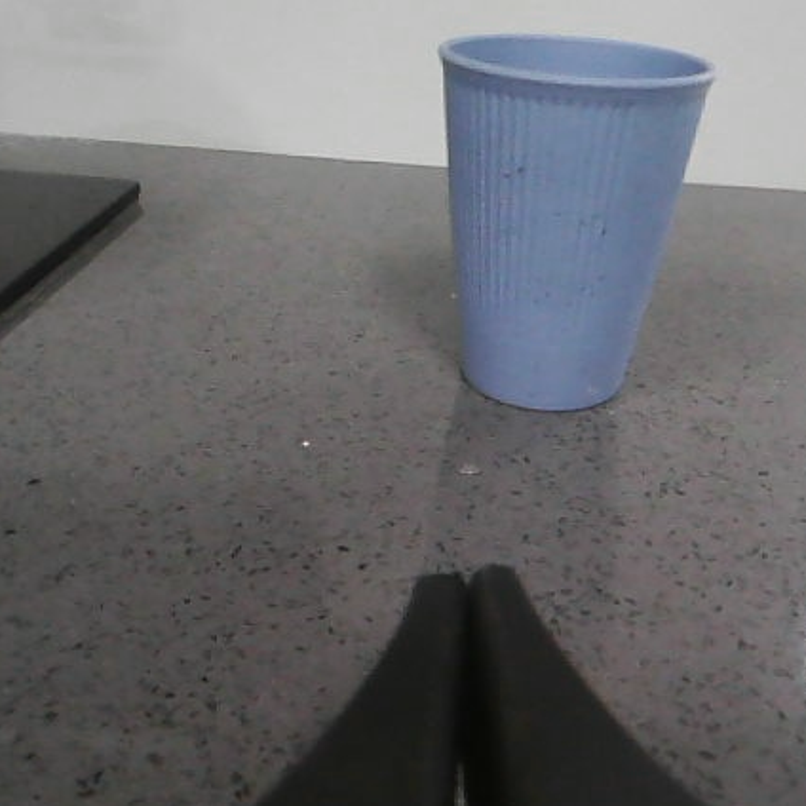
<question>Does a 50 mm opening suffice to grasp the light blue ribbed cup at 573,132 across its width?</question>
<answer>nope</answer>
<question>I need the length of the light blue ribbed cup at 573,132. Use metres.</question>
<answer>0.121 m</answer>
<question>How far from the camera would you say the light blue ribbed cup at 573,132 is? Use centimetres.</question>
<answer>24.9 cm</answer>
